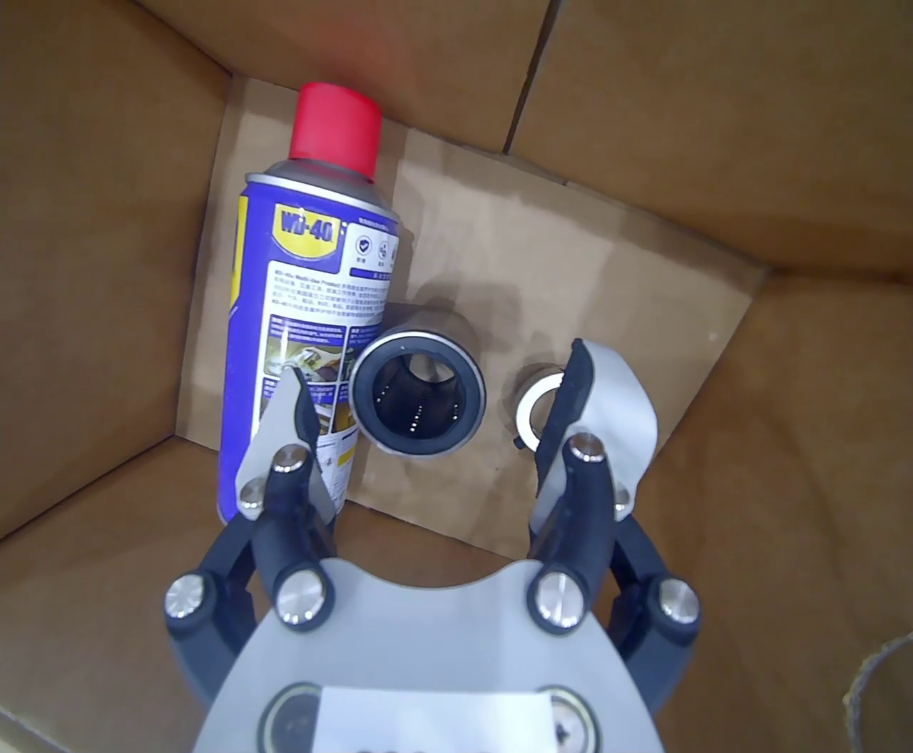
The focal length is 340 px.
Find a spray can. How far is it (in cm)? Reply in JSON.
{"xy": [315, 242], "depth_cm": 11.5}
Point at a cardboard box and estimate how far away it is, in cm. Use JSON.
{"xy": [774, 495], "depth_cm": 12.4}
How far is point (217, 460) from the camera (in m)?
0.210
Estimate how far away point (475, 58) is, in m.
0.095
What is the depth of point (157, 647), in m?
0.116
